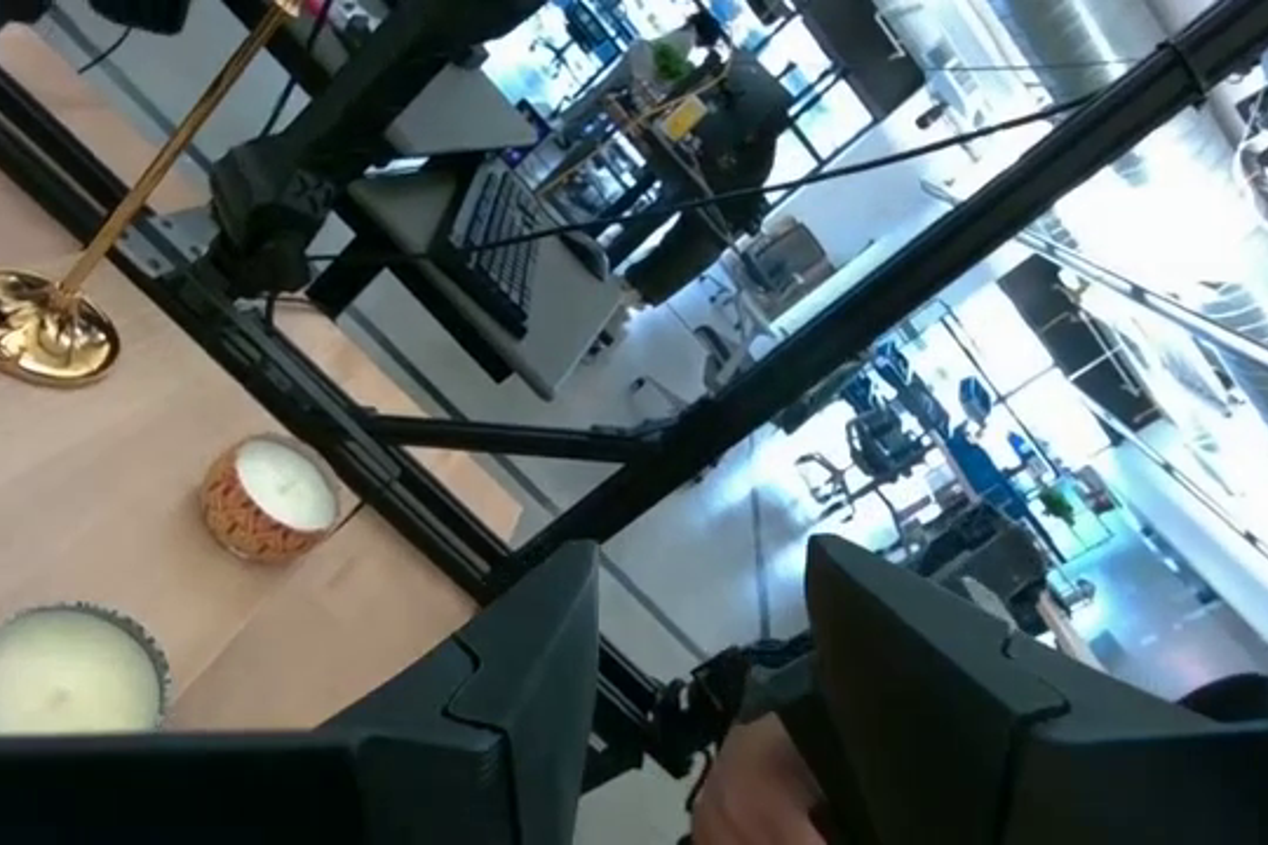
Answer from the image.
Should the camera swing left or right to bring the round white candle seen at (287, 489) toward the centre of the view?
left
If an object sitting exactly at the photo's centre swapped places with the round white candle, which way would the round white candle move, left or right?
right
